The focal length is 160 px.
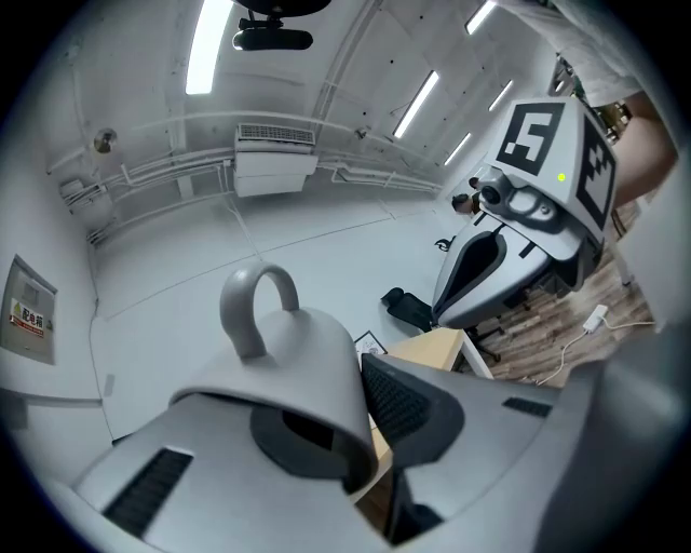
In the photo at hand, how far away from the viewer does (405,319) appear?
147.8 cm

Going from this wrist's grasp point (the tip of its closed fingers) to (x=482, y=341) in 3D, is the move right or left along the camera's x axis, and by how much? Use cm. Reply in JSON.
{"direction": "right", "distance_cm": 131.3}

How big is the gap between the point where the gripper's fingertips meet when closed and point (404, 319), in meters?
1.511

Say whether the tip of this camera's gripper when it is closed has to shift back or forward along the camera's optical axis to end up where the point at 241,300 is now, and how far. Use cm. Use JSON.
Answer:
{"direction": "back", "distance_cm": 4.6}

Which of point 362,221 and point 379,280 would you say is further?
point 362,221

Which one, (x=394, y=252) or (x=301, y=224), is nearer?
(x=301, y=224)

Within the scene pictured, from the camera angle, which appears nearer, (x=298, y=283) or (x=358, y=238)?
(x=298, y=283)

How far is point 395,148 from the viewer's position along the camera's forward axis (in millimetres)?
3328

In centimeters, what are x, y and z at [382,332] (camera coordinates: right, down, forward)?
(35.7, 55.9, 156.7)

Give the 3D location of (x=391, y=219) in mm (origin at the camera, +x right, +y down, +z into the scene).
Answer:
(811, -1042, 2842)

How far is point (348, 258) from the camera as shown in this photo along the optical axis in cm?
189.5

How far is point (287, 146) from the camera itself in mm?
1393

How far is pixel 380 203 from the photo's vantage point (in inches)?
119.37

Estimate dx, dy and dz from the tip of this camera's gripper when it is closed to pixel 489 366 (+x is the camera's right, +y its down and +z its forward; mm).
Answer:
(1123, 664, 839)

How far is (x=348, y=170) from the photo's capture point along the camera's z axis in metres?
2.043

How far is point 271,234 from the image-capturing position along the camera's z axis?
164.7 cm

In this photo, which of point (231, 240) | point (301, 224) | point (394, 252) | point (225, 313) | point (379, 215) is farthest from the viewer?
point (379, 215)

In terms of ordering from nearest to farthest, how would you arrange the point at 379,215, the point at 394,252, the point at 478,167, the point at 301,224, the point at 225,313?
the point at 225,313 → the point at 301,224 → the point at 394,252 → the point at 379,215 → the point at 478,167

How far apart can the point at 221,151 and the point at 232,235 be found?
34.82 inches

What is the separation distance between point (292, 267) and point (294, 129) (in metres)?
1.475

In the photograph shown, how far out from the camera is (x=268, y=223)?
171.4cm

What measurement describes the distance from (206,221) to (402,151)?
4460mm

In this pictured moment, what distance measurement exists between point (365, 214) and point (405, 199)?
1900 millimetres

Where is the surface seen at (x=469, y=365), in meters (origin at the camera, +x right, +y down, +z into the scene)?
(1.078, 0.789, 1.137)

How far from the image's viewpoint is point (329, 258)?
70.45 inches

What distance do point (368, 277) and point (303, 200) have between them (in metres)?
1.427

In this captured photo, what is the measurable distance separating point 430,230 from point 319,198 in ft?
8.304
